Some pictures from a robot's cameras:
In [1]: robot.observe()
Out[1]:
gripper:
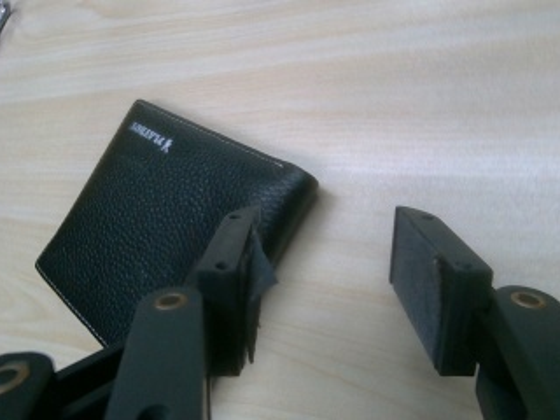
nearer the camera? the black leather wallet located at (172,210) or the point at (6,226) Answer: The black leather wallet located at (172,210).
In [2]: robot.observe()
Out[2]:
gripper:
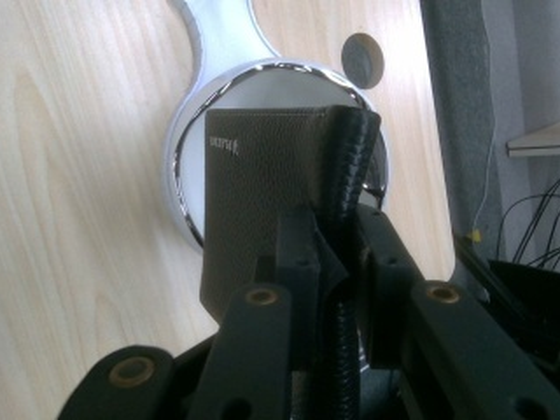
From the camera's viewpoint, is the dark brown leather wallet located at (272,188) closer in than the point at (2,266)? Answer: Yep.
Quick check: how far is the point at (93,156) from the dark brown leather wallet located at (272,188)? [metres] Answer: 0.172 metres.
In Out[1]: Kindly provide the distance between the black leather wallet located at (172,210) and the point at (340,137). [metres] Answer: 0.076 metres.
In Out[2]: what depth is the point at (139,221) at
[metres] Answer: 0.269 metres.
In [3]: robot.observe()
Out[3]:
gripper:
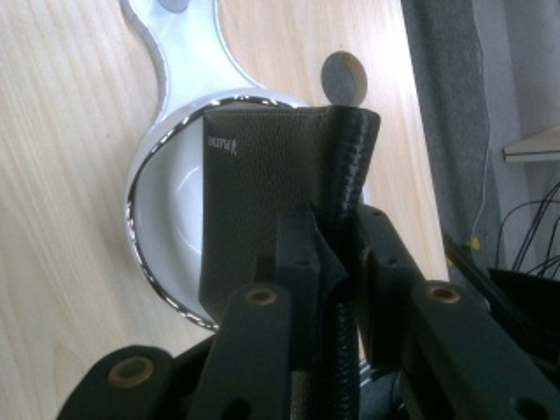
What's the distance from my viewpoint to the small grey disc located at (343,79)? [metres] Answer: 0.334 metres.
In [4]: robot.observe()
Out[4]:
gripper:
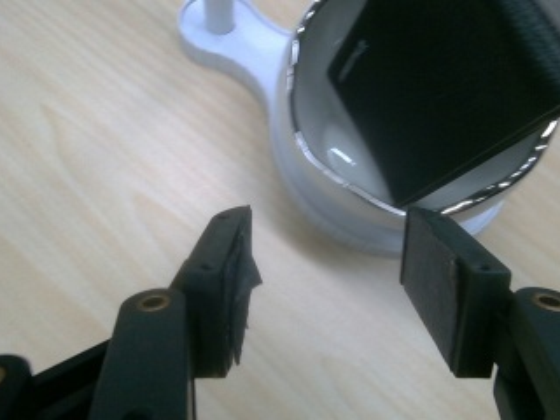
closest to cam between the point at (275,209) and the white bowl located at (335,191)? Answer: The white bowl located at (335,191).
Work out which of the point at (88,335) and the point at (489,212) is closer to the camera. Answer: The point at (88,335).
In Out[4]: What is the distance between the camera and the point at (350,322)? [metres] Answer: 0.223 metres.
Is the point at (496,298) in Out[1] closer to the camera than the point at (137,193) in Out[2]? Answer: Yep.
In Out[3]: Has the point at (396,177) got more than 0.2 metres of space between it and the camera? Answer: Yep.
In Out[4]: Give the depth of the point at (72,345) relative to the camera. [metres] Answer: 0.203 metres.
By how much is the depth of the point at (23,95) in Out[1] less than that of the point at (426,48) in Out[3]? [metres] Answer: 1.006 metres.
